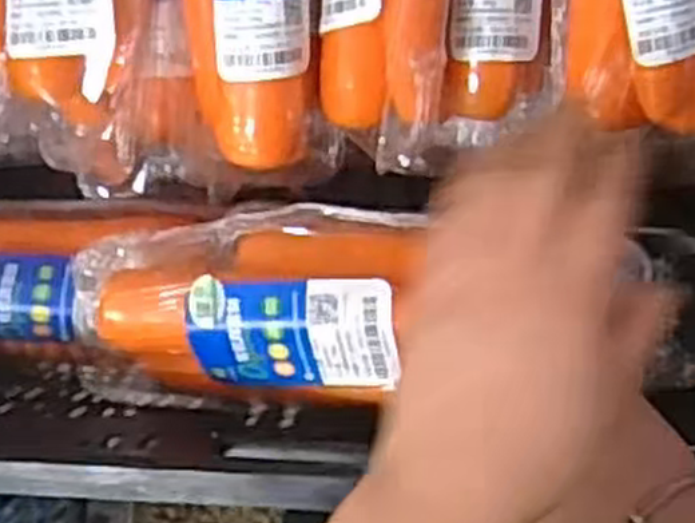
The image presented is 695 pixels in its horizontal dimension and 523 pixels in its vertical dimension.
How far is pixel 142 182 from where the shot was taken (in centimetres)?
61.4

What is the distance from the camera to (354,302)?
1.638 feet

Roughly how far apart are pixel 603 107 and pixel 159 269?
0.237 meters

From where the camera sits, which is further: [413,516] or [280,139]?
[280,139]

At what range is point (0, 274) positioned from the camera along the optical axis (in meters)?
0.581

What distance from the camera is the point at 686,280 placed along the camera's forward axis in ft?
2.074

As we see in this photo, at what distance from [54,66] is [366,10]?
0.174 m

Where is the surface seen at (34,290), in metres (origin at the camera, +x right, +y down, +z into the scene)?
(-0.166, 0.014, 0.579)

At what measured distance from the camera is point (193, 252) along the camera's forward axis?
1.777 ft

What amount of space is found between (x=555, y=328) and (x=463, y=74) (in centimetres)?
23.0

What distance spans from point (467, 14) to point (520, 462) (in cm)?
27.4

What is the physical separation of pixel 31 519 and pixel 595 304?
35.71 inches

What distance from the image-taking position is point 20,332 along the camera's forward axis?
58.2 cm

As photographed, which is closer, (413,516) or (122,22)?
(413,516)

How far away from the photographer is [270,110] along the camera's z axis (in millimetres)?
527

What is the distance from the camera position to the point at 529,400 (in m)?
0.350

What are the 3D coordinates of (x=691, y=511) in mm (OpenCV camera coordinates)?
(129, 93, 406)

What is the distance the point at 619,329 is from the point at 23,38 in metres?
0.332

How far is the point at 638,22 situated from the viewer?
49.1cm

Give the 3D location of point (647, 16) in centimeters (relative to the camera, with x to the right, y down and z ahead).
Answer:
(14.2, -11.6, 48.8)
